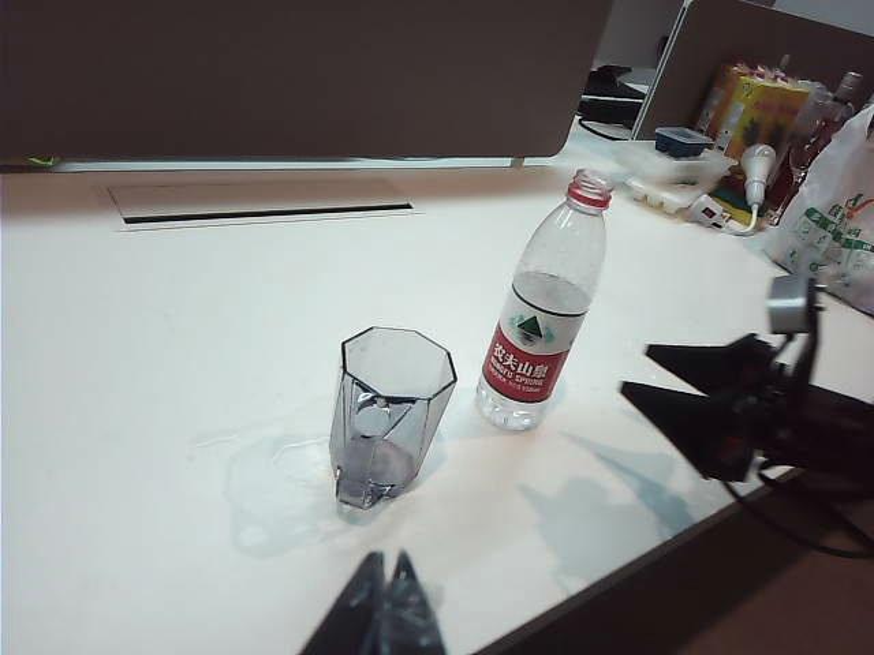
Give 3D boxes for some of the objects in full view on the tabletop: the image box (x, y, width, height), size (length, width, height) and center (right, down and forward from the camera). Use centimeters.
- clear drinking glass: [330, 328, 127, 181]; [8.2, 7.9, 10.5]; [-3.7, 6.7, 44.1] cm

